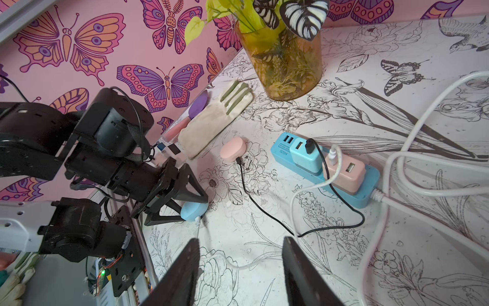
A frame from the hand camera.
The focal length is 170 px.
**What's the planar correction from the current tool axis to the vase plant?**
right 0.071 m, then up 0.132 m

**How much more must the gripper move forward for its fingers to be level with the vase plant?**
about 0.211 m

**Quick sanity check: is the power strip closer than 0.4 m to the end effector tips?**
yes

